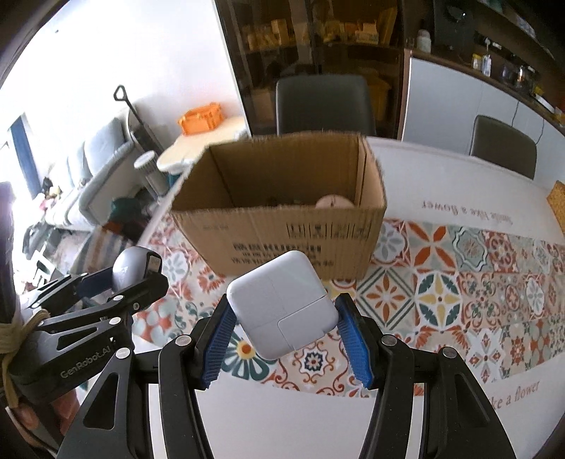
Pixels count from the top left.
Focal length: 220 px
> Quick check: how far is the spot at <124, 149> from the white power adapter near <283, 305>?
Best guess: 205.5 cm.
> Quick check: how far is the spot at <128, 210> from the spot at <372, 103>?
Best guess: 118.3 cm.
> Quick check: how far is the spot at <350, 258> from the spot at <247, 183>?
Best guess: 21.4 cm.
> Quick check: how far is the spot at <135, 264> from the spot at <173, 159>?
Best guess: 130.4 cm.
> From the camera's viewpoint, is the spot at <135, 264> closer in than the white power adapter near <283, 305>? Answer yes or no.
no
> How far into the scene is the spot at <173, 159>, counting from the camera?
The depth is 115.8 cm.
> Could you estimate how far the spot at <124, 149> is from the camera?
Depth: 136.2 cm.
> Report the depth value at the spot at <247, 183>.
That's 35.6 cm.
